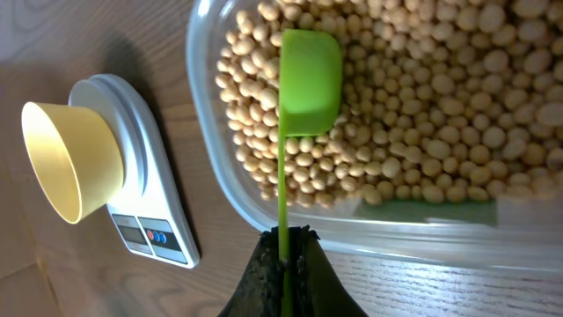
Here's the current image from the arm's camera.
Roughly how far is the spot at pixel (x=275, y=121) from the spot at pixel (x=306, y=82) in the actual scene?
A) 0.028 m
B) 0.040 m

A

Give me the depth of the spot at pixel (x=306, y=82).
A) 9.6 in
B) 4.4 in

B

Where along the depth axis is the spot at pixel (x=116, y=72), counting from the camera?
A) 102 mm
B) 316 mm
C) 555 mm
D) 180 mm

B

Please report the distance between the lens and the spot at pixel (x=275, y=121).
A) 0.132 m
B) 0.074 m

A

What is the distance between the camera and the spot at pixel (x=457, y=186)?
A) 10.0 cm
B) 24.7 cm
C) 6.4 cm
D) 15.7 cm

A

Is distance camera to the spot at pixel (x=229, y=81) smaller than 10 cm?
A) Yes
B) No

B

